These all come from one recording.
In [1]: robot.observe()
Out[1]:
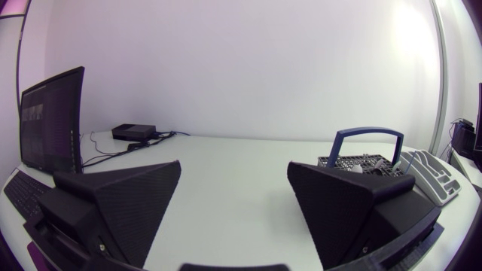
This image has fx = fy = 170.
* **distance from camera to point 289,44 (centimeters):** 68.4
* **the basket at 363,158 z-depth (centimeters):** 34.0
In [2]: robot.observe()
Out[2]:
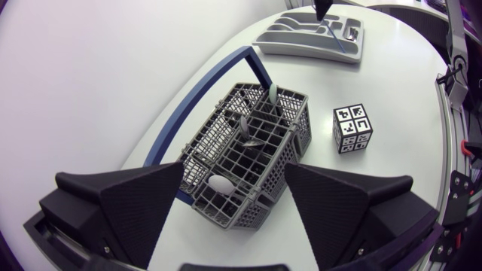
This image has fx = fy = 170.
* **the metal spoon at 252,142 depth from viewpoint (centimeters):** 22.8
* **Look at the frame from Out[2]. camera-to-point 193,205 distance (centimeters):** 20.7
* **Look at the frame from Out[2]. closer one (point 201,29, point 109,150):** point 109,150
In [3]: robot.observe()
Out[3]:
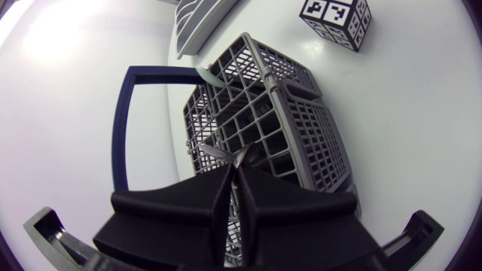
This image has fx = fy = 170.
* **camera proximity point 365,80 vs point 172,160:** point 365,80
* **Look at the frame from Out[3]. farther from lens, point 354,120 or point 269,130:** point 354,120
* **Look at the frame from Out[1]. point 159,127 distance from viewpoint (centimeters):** 88.3
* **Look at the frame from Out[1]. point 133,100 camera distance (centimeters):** 86.2
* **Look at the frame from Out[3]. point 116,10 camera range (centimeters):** 68.5
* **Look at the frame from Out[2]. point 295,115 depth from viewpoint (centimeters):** 22.5
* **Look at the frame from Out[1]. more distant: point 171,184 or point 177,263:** point 177,263
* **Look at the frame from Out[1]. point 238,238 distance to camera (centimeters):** 28.4
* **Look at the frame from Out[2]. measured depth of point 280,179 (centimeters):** 24.6
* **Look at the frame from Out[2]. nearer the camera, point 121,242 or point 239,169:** point 121,242
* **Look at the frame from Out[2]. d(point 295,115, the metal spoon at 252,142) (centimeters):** 7.1
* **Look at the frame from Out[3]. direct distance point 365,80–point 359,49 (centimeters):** 4.0
